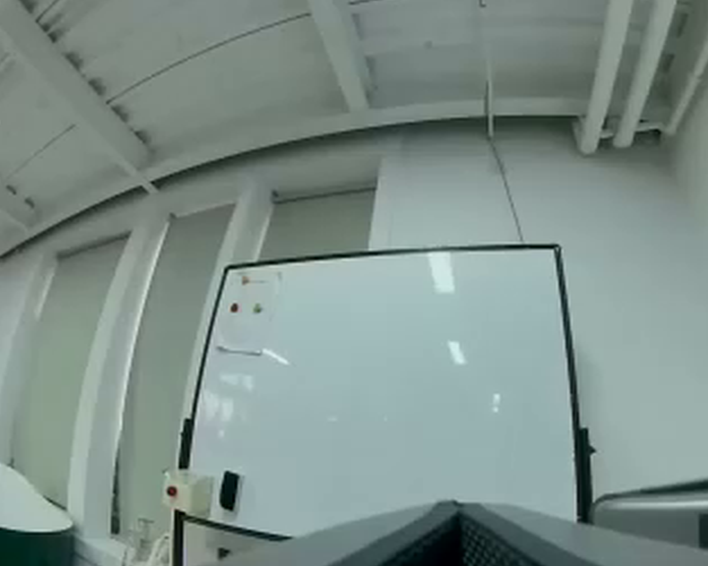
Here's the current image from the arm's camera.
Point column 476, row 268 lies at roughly 1026 millimetres from the camera.
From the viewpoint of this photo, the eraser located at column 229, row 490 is 931 millimetres away.
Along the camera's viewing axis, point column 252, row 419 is 1044 millimetres out.
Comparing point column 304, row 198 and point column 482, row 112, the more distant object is point column 304, row 198.
